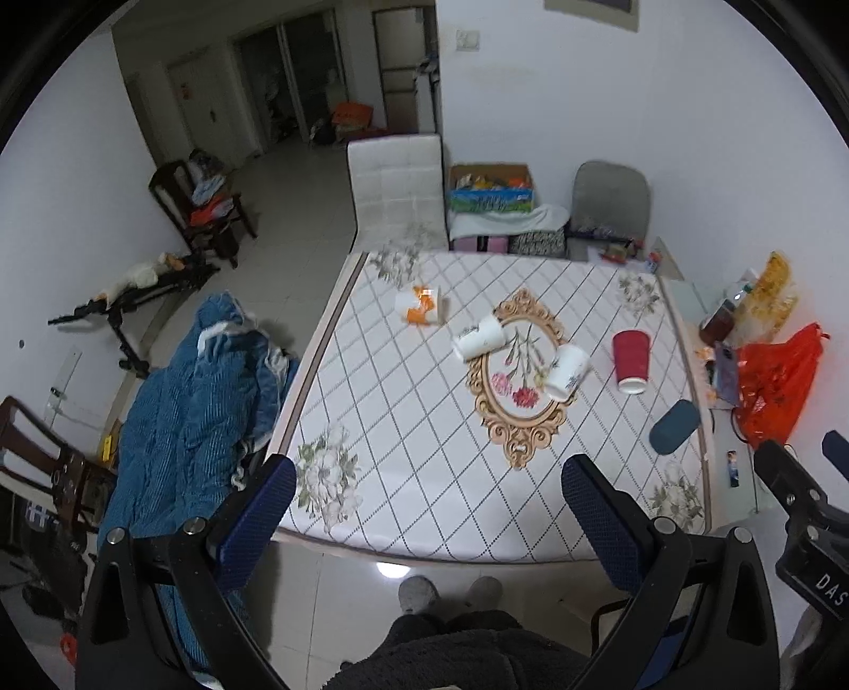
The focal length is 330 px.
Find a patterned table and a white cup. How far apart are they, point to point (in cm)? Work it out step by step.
Patterned table: pixel (404, 425), depth ≈ 58.4 cm
White cup: pixel (479, 337), depth ≈ 61.2 cm
Offset in the image plane ≈ 21.4 cm
Depth offset = 61.2 - 58.4 = 2.8 cm
Distance = √(offset in the image plane² + depth offset²) = √(21.4² + 2.8²) = 21.6 cm
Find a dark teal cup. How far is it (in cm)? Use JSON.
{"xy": [674, 433], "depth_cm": 46.8}
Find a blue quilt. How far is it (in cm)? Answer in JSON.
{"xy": [186, 404], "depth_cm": 95.8}
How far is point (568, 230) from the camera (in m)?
1.341
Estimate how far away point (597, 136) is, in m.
1.035
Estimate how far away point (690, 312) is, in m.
0.697
